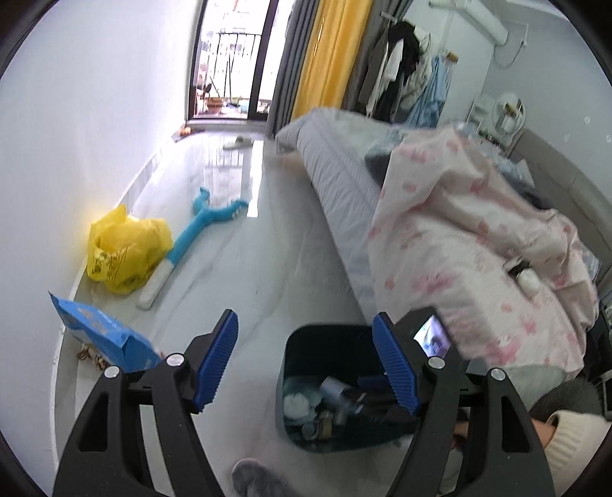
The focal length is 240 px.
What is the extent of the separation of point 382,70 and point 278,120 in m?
0.944

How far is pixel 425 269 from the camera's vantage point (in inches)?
14.99

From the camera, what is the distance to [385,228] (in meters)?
0.464

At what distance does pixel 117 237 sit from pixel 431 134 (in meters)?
0.889

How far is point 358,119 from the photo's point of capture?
0.978 metres

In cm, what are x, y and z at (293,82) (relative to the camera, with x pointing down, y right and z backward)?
(-131.6, -8.5, -145.7)

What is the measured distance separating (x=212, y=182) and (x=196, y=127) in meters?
1.054

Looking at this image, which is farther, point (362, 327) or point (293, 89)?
point (293, 89)

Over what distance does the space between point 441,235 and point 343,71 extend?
70.92 inches

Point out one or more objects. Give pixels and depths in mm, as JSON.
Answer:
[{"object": "pink quilt", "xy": [459, 245], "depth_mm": 367}]

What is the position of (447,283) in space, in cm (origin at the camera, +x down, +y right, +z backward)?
(5.0, 23.9, -33.8)

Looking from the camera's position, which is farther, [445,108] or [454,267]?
[445,108]

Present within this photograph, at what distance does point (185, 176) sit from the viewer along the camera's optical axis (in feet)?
3.799

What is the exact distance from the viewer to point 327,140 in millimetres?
840

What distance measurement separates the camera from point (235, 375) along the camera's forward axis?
0.544m

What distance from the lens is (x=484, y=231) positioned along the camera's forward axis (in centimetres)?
39.1

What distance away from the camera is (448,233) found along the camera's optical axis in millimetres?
389
